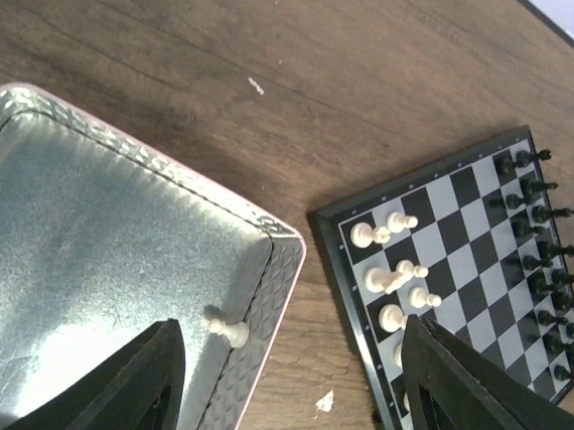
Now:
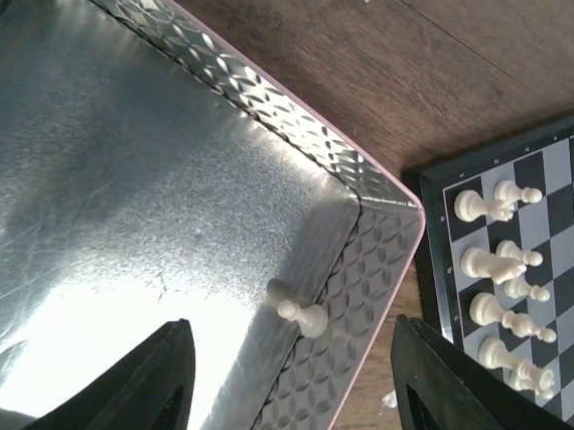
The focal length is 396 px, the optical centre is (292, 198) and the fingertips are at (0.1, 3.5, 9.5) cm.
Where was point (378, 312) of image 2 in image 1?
[277, 319]
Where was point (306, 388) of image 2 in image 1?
[233, 386]
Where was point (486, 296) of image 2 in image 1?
[390, 307]
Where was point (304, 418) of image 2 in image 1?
[230, 408]
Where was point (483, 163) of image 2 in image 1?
[371, 201]
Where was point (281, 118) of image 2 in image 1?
[197, 185]
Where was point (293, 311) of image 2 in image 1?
[220, 326]
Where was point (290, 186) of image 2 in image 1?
[212, 233]
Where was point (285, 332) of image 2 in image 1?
[219, 347]
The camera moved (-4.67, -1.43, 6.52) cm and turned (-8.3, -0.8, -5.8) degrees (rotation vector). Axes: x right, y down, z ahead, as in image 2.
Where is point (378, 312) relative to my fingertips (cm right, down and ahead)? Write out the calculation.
Match in image 1: (277, 319)
Lens distortion: small
Without the rotation = (277, 319) rotated by (8.3, 0.8, 5.8) degrees = (274, 257)
Disparity in x = 274 - 378 = -104 px
Pixels from centre = 274 - 292 = -18 px
Depth = (focal length × move right - pixels from centre × move ahead) / disparity = (396 × (-4.67) - (-18) × 6.52) / (-104) = (-1849.32 - (-117.36)) / (-104) = -1731.96 / (-104) = 16.7 cm
Right of the camera = (x - centre x) × depth / focal length = (378 - 292) × 16.7 / 396 = 3.6 cm
Down from the camera = (y - centre y) × depth / focal length = (312 - 198) × 16.7 / 396 = 4.8 cm
Offset = (right, down, depth) - fingertips = (3.6, 4.8, 16.7) - (0.1, 3.5, 9.5) = (3.5, 1.3, 7.2) cm
Is that point where the fingertips would close? no
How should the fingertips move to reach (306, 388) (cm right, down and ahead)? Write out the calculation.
Match in image 1: (233, 386)
Lens distortion: small
Without the rotation = (233, 386) rotated by (8.3, 0.8, 5.8) degrees = (227, 313)
Disparity in x = 227 - 306 = -79 px
Pixels from centre = 227 - 292 = -65 px
Depth = (focal length × move right - pixels from centre × move ahead) / disparity = (396 × (-4.67) - (-65) × 6.52) / (-79) = (-1849.32 - (-423.8)) / (-79) = -1425.52 / (-79) = 18.0 cm
Right of the camera = (x - centre x) × depth / focal length = (306 - 292) × 18.0 / 396 = 0.6 cm
Down from the camera = (y - centre y) × depth / focal length = (388 - 198) × 18.0 / 396 = 8.6 cm
Offset = (right, down, depth) - fingertips = (0.6, 8.6, 18.0) - (0.1, 3.5, 9.5) = (0.5, 5.1, 8.5) cm
Is that point where the fingertips would close? no
